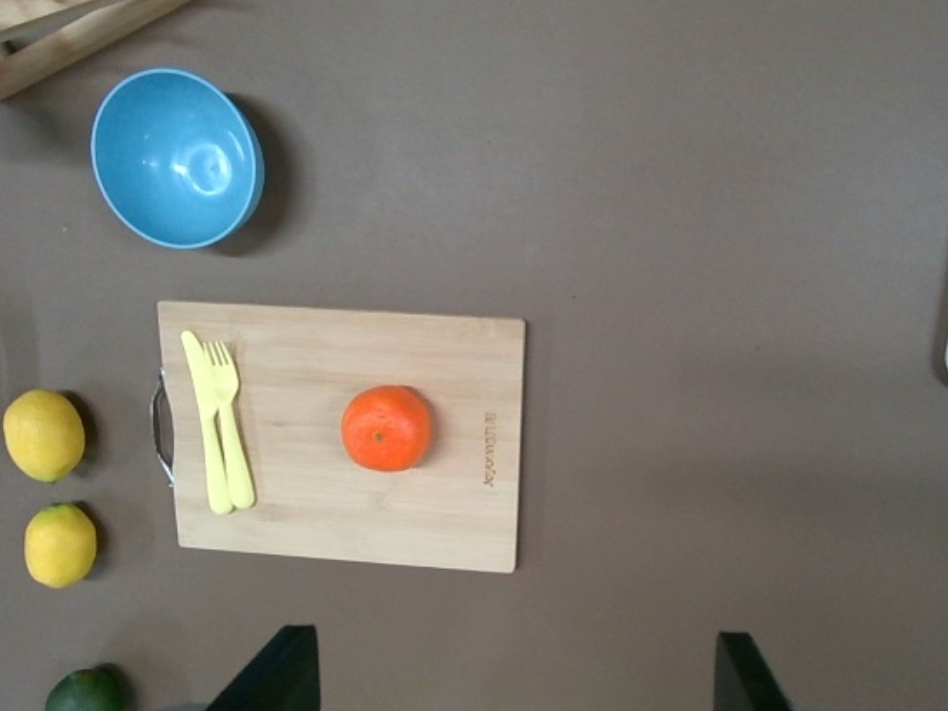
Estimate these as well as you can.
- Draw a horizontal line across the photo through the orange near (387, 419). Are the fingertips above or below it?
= Below
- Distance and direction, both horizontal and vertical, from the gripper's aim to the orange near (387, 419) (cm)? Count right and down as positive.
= [-13.3, -2.4]
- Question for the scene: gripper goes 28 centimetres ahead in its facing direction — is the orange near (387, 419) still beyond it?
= Yes
